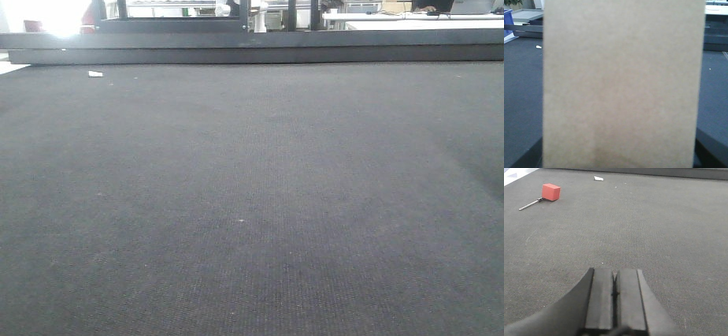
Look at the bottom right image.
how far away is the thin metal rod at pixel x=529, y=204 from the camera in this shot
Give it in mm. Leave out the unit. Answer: 467
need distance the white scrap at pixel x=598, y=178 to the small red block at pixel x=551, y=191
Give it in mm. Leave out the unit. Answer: 393
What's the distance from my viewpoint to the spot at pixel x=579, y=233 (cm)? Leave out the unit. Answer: 40.7
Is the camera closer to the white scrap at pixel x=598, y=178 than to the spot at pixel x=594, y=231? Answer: No.
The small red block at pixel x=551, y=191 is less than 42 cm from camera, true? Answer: No.
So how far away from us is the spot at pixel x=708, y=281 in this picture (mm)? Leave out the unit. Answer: 338
